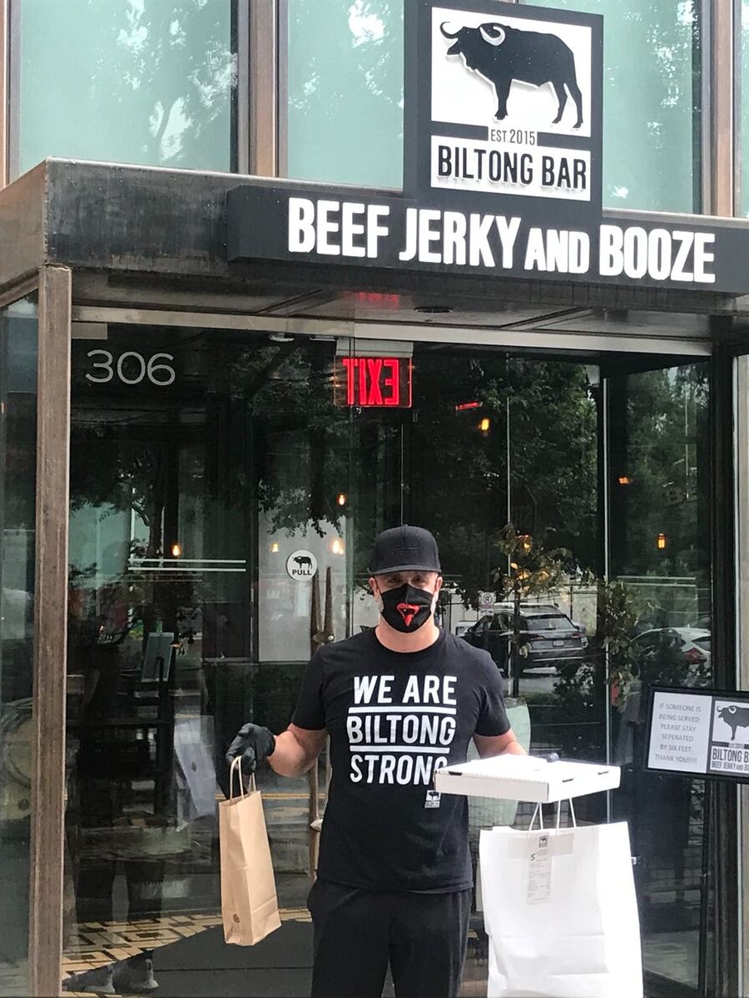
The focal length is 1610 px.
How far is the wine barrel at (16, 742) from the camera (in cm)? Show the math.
Endpoints: (25, 697), (24, 786)
Physical size: about 27.9 cm
Apparent size = sqrt((25 - 24)^2 + (786 - 697)^2) = 89 px
Distance = focal length * physical size / apparent size = 1610 * 27.9 / 89 = 504.7 cm
